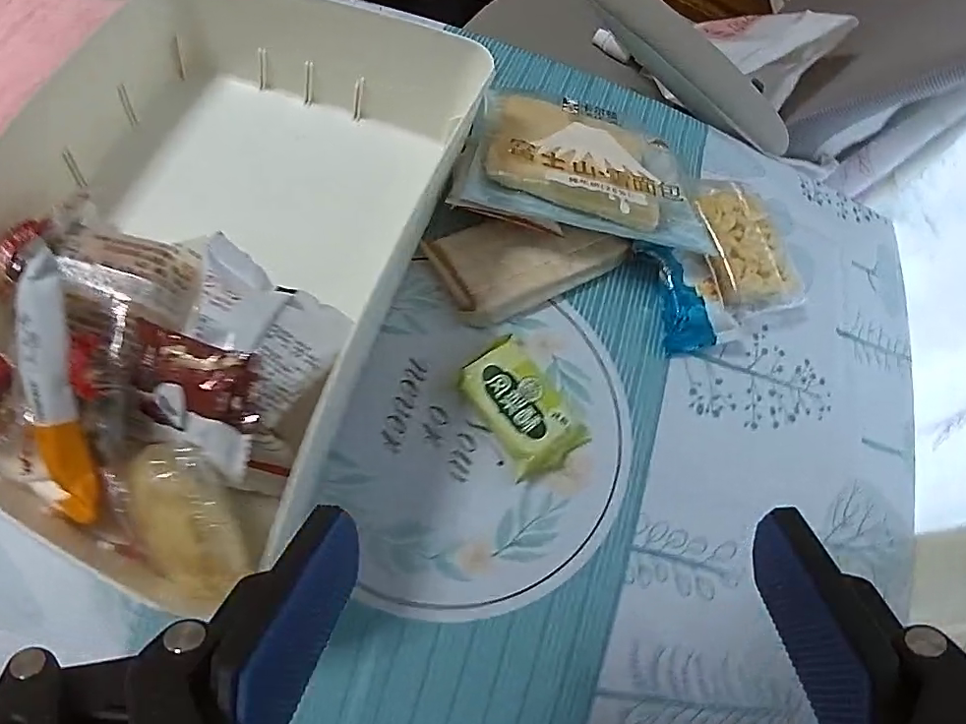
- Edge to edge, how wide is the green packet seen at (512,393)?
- roughly 3.9 cm
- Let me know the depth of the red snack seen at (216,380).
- Roughly 20.9 cm from the viewpoint.
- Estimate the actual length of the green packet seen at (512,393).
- 7.0 cm, roughly.
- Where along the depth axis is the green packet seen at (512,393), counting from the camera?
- Roughly 30.5 cm.
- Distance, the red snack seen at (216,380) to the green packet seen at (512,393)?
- It comes to 14.6 cm.
